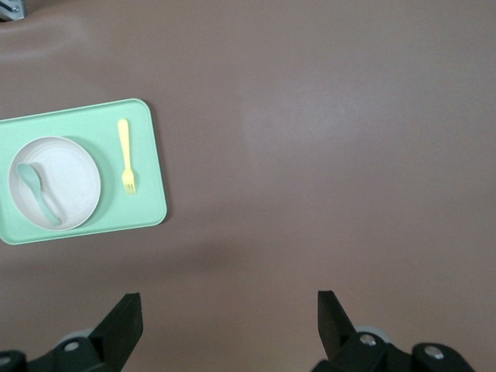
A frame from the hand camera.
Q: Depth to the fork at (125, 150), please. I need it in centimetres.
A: The fork at (125, 150) sits about 62.2 cm away.
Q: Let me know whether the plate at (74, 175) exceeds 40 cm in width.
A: nope
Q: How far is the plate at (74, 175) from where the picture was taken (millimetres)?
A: 629 mm, roughly.
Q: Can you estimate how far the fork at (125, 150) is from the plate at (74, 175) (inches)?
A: It's about 4.9 in.
